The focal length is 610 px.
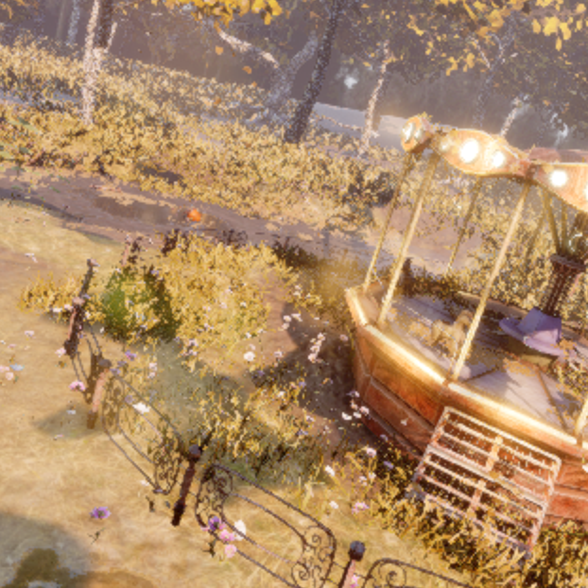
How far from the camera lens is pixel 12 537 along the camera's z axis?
6368 mm

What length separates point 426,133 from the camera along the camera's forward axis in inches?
392

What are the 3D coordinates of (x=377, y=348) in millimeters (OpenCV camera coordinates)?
(1519, 944, 10757)

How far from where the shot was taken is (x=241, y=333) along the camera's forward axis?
12.8 meters

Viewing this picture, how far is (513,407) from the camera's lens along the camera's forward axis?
9.29 m

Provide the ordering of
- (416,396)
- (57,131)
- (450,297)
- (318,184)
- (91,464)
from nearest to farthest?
1. (91,464)
2. (416,396)
3. (450,297)
4. (57,131)
5. (318,184)

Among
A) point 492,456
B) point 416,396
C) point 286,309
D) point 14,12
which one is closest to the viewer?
point 492,456

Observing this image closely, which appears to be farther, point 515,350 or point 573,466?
point 515,350

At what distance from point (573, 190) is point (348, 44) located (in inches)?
2429

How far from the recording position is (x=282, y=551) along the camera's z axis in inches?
283

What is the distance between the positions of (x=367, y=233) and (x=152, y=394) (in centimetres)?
2146

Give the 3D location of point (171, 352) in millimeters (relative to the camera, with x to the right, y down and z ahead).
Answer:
(-2128, 1000, 11028)

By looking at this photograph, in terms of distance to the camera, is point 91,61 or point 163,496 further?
point 91,61

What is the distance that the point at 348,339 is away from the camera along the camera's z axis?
43.9 feet

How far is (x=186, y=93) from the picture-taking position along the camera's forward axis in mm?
75225

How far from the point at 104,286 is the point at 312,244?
514 inches

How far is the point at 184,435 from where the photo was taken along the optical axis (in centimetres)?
822

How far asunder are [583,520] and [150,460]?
6.77 metres

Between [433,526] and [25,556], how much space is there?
506cm

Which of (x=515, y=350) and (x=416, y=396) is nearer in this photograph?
(x=416, y=396)

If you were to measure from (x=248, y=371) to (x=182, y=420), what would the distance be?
2703mm

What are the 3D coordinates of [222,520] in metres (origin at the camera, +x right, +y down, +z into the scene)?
(-0.73, 2.40, 6.73)

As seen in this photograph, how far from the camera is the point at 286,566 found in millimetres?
6953
